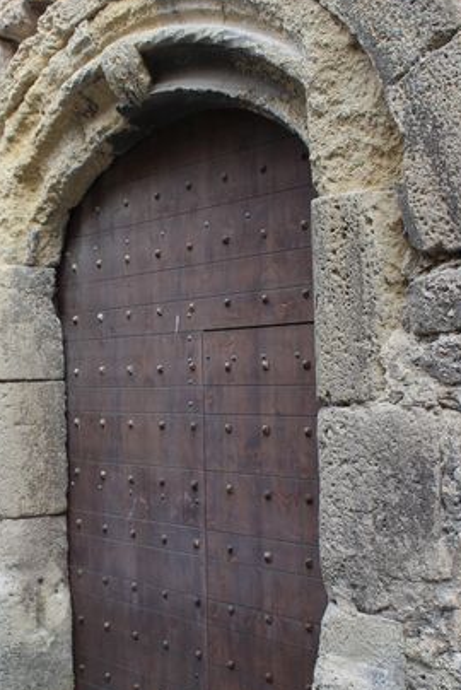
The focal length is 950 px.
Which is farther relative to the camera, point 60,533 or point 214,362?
point 60,533

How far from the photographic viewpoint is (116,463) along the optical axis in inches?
130

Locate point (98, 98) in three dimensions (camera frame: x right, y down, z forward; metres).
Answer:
(-0.44, -0.81, 3.18)

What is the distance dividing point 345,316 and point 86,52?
1390mm

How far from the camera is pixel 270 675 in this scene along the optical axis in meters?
2.78

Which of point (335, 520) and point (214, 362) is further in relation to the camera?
point (214, 362)

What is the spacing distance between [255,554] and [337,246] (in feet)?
3.32

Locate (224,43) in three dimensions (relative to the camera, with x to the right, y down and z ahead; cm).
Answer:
(-2, -81, 264)

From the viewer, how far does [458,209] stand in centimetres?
207

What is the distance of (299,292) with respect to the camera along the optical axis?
106 inches

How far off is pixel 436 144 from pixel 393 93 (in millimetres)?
177

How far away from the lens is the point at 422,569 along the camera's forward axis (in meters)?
2.12

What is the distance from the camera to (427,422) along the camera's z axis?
6.96 feet

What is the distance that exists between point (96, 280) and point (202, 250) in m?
0.57

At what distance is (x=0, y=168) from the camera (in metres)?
3.44

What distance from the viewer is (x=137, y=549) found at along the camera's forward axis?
323 centimetres

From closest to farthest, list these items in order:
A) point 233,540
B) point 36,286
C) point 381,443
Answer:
point 381,443, point 233,540, point 36,286

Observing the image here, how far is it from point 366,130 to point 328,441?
0.74 metres

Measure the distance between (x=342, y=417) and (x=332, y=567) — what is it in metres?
0.36

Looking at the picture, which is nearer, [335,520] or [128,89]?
[335,520]

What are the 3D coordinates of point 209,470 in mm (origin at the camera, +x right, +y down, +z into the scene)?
(-67, 393, 2966)

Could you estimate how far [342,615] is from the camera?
2260 mm

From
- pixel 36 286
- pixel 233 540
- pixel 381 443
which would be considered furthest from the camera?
pixel 36 286
